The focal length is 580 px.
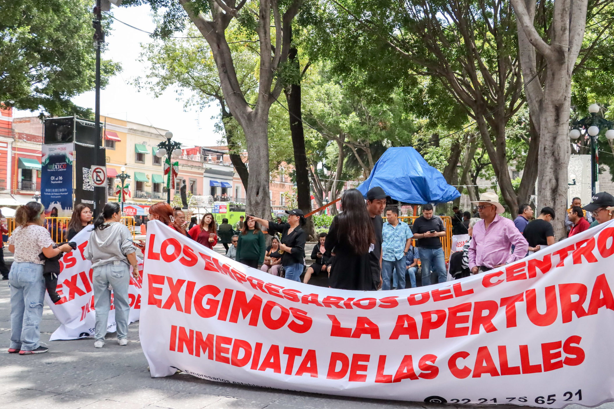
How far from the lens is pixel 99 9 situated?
16.1 metres

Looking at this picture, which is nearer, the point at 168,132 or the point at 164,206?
the point at 164,206

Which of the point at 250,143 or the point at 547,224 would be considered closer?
the point at 547,224

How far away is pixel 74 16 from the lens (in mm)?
23113

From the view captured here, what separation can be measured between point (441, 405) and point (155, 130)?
59.6 m

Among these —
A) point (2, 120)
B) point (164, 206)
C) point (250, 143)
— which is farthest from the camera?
point (2, 120)

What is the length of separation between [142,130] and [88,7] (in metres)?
35.9

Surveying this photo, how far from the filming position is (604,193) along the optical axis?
6268 millimetres

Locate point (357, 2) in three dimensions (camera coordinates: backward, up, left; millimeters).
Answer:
(-16481, 5756, -1449)

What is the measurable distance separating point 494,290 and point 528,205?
568cm

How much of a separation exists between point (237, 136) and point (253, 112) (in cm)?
1695

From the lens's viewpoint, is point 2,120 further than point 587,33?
Yes

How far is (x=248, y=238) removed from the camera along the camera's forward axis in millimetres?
10170

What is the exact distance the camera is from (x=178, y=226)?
9.41 metres

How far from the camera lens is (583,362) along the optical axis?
4422mm

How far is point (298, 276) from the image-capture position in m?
9.38

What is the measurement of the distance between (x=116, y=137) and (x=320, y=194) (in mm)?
23259

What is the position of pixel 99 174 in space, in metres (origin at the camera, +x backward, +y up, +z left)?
(-16.69, 0.86, 5.84)

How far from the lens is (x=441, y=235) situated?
33.7 ft

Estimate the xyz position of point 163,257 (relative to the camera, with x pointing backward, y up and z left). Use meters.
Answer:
(-6.01, -0.54, 1.46)

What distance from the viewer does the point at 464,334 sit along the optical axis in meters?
4.75

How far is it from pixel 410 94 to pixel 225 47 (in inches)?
341

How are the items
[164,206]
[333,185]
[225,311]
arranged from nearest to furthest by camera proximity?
1. [225,311]
2. [164,206]
3. [333,185]
